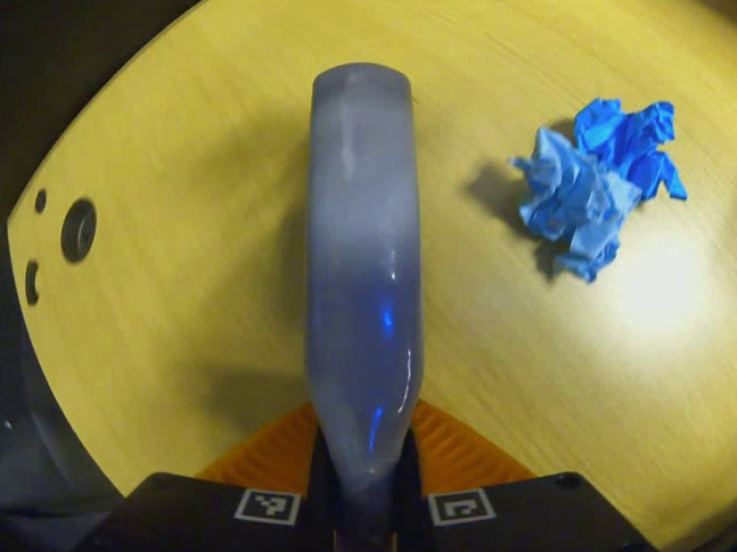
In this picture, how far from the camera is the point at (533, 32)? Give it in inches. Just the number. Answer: 6
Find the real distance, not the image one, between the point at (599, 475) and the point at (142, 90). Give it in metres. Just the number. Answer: 0.43
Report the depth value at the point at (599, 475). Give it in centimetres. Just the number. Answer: 15
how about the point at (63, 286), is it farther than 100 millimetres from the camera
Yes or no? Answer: yes
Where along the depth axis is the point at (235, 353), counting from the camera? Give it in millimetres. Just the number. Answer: 188
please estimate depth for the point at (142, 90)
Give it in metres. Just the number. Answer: 0.21
